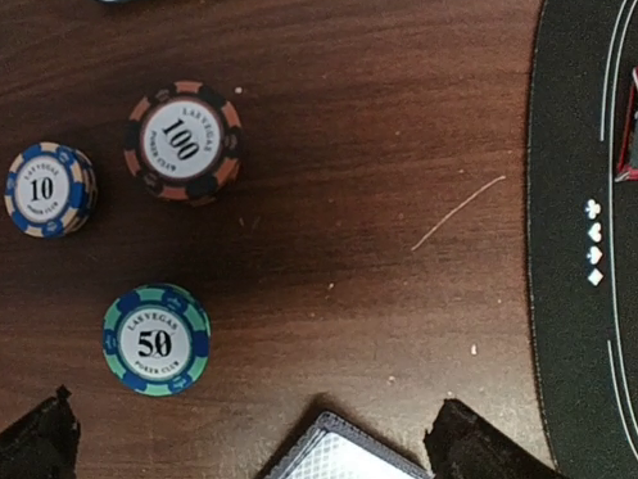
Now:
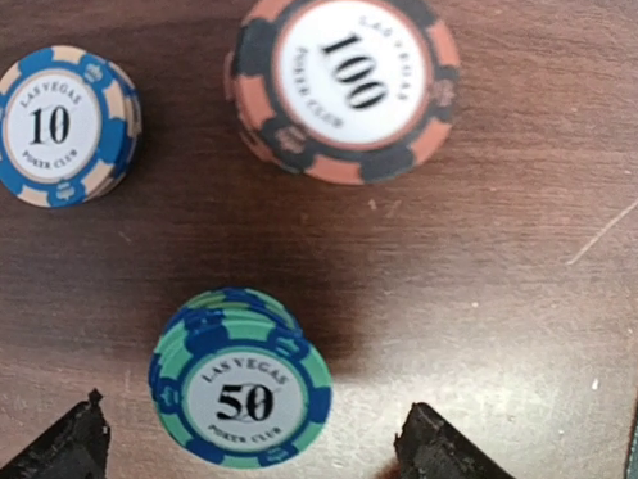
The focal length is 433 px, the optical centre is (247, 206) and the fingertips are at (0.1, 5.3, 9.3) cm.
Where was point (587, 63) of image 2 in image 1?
[408, 96]
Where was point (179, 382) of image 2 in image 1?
[115, 331]
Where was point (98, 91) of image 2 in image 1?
[67, 167]
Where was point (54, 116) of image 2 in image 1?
[44, 183]
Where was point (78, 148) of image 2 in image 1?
[58, 200]
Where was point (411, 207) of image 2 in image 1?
[268, 220]
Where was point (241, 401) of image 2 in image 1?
[152, 342]
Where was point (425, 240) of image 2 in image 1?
[283, 242]
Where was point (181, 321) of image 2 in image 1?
[120, 298]
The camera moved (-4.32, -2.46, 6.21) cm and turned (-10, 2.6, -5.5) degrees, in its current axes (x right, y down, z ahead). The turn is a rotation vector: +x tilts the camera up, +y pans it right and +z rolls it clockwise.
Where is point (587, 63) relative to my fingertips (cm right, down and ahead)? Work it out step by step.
In image 1: (408, 96)
Lens distortion: too large to triangulate
Depth ≈ 10.6 cm
Right of the camera ≈ 11.1 cm
Down from the camera ≈ -4.7 cm
Offset = (right, down, depth) - fingertips = (11.1, -4.7, 10.6) - (0.1, 5.3, 9.3) = (11.0, -10.0, 1.3) cm
Would the fingertips close on that exact spot? no
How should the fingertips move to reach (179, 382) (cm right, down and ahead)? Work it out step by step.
In image 1: (115, 331)
Lens distortion: significant, but it mostly cancels in the depth
Without the rotation = (115, 331) rotated by (10, -2.6, 5.5) degrees = (90, 240)
Shift in y = 240 - 382 = -142 px
Pixels from centre = 240 - 206 = 34 px
Depth = (focal length × move down - pixels from centre × move ahead) / shift = (433 × (-2.46) - 34 × 6.21) / (-142) = (-1065.18 - 211.14) / (-142) = -1276.32 / (-142) = 9.0 cm
Right of the camera ≈ -1.5 cm
Down from the camera ≈ 3.9 cm
Offset = (right, down, depth) - fingertips = (-1.5, 3.9, 9.0) - (0.1, 5.3, 9.3) = (-1.6, -1.4, -0.3) cm
Would the fingertips close on that exact spot? maybe
